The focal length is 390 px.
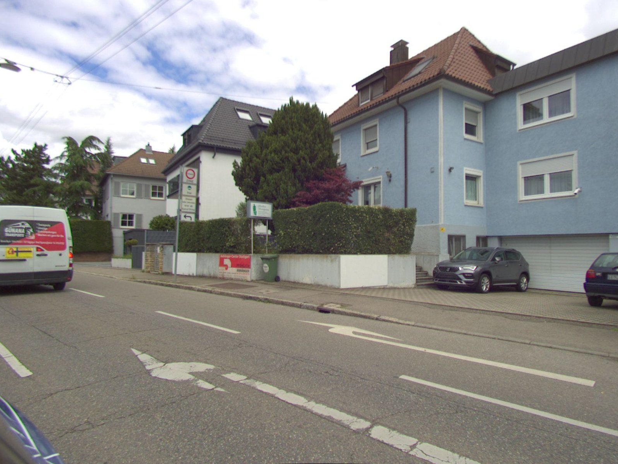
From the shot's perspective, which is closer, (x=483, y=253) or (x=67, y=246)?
(x=67, y=246)

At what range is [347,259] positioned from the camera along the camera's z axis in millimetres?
11970

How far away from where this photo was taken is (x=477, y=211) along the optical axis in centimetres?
1584

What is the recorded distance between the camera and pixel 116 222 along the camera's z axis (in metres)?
37.4

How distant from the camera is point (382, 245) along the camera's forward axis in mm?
13045

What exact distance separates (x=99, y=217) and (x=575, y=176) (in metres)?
41.1

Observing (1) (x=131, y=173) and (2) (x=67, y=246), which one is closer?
(2) (x=67, y=246)

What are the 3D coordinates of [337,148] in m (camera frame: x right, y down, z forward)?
(1.25, -3.58, 16.87)

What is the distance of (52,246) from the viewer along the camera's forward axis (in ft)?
35.7

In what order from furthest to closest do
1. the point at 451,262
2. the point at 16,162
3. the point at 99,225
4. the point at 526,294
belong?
the point at 16,162
the point at 99,225
the point at 451,262
the point at 526,294

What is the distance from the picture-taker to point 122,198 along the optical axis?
37.8 meters

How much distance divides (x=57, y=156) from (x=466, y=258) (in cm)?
4150

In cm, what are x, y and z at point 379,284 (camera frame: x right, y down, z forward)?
(214, 153, 1165)

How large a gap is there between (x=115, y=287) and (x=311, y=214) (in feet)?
20.3

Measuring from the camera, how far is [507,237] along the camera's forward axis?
51.8 feet

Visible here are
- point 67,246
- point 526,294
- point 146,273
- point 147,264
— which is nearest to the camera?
point 526,294

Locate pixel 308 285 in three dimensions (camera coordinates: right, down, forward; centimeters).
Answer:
(-2, 147, 1105)

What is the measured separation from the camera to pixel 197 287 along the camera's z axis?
11927 millimetres

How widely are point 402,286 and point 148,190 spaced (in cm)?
3400

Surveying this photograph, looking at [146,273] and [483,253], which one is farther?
[146,273]

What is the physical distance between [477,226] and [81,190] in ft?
129

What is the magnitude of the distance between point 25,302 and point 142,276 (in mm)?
7277

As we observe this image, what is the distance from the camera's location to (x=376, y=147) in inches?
710
